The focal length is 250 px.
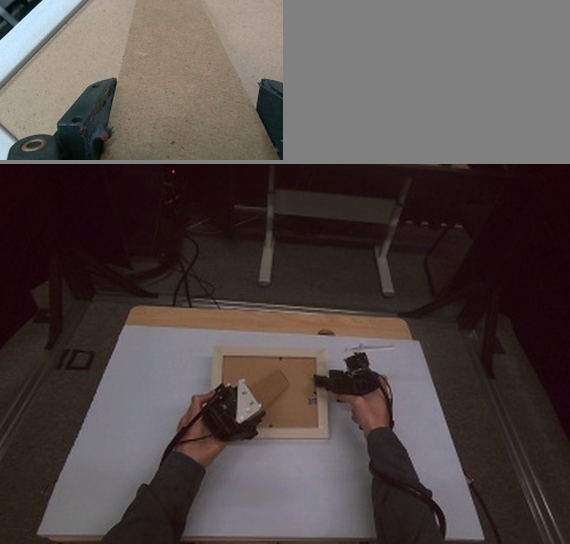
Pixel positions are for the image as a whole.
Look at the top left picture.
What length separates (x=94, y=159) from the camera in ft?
0.25

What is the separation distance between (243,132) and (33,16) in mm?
158

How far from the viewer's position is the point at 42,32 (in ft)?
0.57

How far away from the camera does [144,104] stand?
3.60 inches

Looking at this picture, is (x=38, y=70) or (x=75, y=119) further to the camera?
(x=38, y=70)

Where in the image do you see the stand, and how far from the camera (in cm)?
(180, 67), 10.5 cm

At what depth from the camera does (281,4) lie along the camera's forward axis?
168 mm

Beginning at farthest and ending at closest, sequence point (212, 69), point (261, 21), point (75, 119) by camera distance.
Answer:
point (261, 21), point (212, 69), point (75, 119)

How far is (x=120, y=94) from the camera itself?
0.10 m

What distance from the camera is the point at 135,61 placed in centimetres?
11.1

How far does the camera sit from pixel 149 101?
0.09m

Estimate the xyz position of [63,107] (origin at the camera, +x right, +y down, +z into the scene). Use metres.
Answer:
(-0.046, 0.016, 0.152)

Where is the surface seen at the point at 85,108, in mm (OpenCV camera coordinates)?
(-17, 9, 80)

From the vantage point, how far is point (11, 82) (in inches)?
6.53

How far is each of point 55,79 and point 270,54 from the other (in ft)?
0.45

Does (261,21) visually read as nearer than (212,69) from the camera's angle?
No
